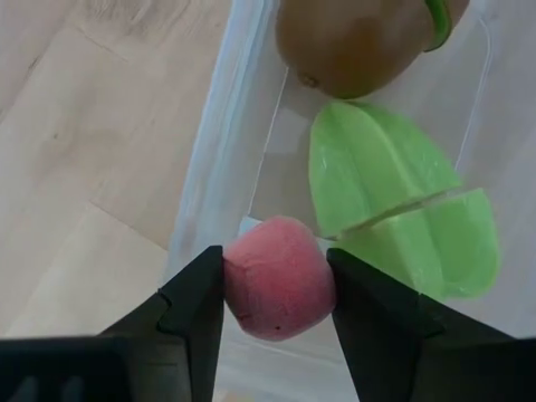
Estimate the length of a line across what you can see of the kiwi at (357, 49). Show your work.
Physical size ≈ 4.9 cm
Endpoints: (278, 49), (433, 49)
Size in the image = 433 - 278 = 155 px
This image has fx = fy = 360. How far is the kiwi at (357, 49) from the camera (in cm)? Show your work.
Distance from the camera = focal length · physical size / size in the image = 360 · 4.9 / 155 = 11.4 cm
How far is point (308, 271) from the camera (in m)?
0.094
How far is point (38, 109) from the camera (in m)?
0.147
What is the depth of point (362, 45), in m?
0.107
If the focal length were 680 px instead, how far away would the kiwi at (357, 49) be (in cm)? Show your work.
Distance from the camera = focal length · physical size / size in the image = 680 · 4.9 / 155 = 21.5 cm
